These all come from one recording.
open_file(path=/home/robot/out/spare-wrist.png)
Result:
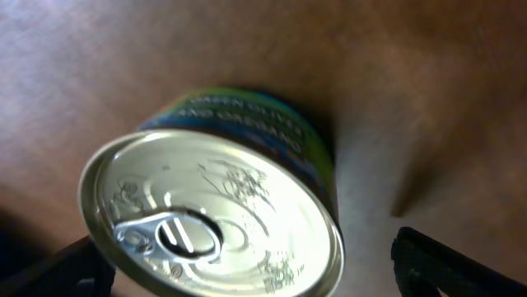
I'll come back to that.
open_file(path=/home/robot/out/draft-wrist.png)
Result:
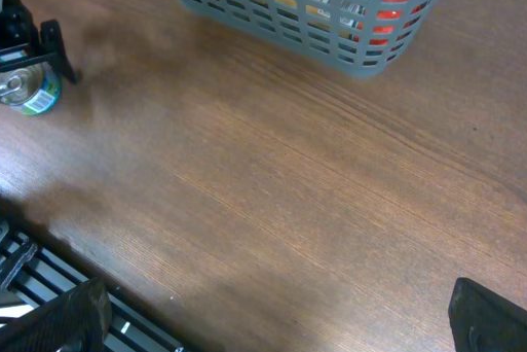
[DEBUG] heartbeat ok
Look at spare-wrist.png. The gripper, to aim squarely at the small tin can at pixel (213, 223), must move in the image up.
